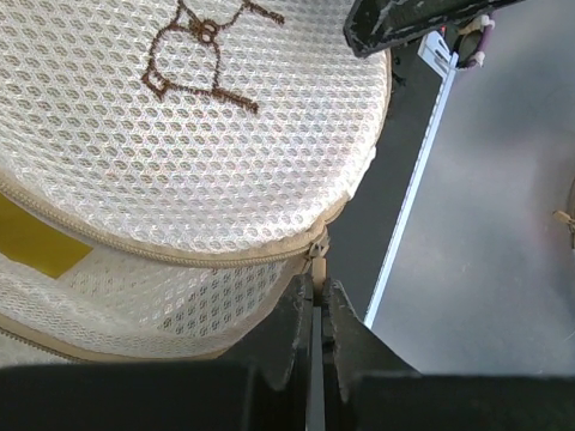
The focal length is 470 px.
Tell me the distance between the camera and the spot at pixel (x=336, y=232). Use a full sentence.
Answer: The distance between the lens and the spot at pixel (x=336, y=232) is 301 mm.
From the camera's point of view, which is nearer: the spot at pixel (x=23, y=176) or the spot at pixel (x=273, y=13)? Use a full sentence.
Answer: In this photo, of the spot at pixel (x=23, y=176) and the spot at pixel (x=273, y=13), the one closer to the camera is the spot at pixel (x=23, y=176).
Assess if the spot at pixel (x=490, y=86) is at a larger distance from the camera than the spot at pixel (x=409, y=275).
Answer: Yep.
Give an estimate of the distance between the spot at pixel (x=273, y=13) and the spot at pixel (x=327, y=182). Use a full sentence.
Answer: The distance from the spot at pixel (x=273, y=13) to the spot at pixel (x=327, y=182) is 65 mm.
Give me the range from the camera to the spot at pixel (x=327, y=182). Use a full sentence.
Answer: The spot at pixel (x=327, y=182) appears at a camera distance of 162 mm.
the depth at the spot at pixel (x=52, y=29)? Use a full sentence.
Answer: Looking through the camera, the spot at pixel (x=52, y=29) is about 137 mm away.
